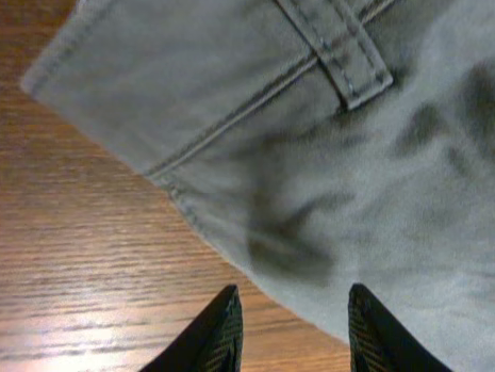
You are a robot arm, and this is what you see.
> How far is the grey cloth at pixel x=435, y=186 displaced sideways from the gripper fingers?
right: 0.054m
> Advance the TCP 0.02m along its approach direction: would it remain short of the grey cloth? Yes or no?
yes
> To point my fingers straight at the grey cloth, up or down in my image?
up
